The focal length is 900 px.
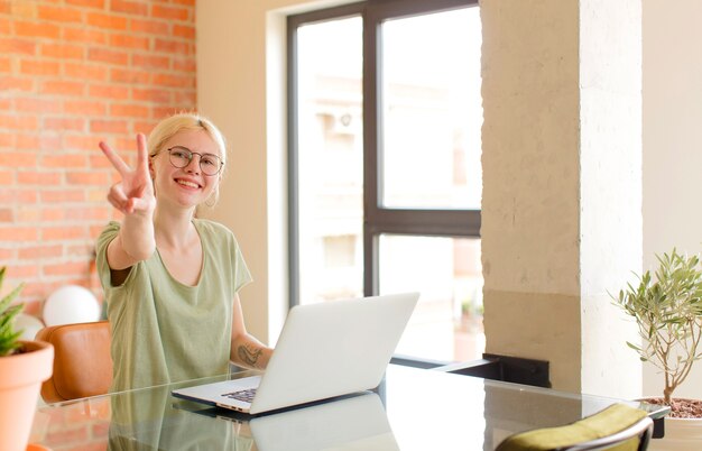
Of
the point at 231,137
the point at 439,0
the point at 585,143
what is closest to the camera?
the point at 585,143

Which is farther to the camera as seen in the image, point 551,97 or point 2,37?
point 2,37

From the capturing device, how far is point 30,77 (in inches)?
153

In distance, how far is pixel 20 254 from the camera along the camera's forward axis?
12.7ft

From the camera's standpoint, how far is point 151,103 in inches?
170

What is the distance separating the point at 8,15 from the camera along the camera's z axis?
12.5 feet

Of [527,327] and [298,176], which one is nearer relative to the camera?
[527,327]

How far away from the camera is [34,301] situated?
3893 millimetres

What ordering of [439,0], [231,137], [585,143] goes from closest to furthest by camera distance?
[585,143] < [439,0] < [231,137]

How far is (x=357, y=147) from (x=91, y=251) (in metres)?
1.30

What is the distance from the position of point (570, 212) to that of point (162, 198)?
3.57ft

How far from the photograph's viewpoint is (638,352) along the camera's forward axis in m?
2.57

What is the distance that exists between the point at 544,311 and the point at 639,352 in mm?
303

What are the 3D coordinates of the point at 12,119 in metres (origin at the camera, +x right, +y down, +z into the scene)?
(-1.43, -0.45, 3.83)

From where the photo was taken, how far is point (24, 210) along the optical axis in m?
3.87

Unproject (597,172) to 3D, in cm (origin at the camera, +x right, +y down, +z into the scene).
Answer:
(68, -15, 249)

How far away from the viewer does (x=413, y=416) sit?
1.67 meters

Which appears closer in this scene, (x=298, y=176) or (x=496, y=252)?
(x=496, y=252)

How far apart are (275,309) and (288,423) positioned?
262cm

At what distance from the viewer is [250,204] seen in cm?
429

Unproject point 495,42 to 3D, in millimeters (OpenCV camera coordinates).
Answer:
(420, -534, 2633)

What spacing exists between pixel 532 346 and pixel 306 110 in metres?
2.11

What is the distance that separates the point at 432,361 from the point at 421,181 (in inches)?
33.0
